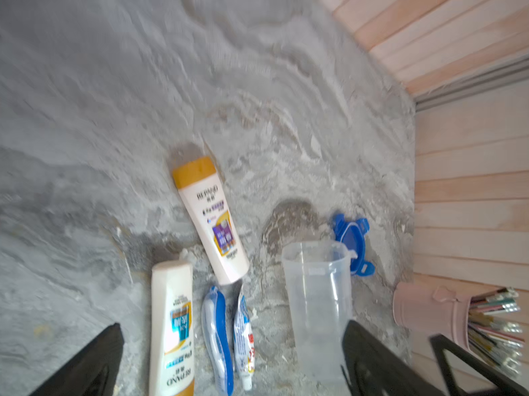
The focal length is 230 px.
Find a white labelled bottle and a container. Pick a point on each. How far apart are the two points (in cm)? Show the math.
White labelled bottle: at (171, 383), depth: about 19.0 cm
Container: at (198, 182), depth: about 20.3 cm
Offset across the image: about 16.1 cm
Depth offset = 20.3 - 19.0 = 1.3 cm
Distance = sqrt(offset across the image^2 + depth offset^2) = sqrt(16.1^2 + 1.3^2) = 16.2 cm
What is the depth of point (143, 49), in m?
0.202
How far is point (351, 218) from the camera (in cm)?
39.2
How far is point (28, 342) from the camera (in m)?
0.156
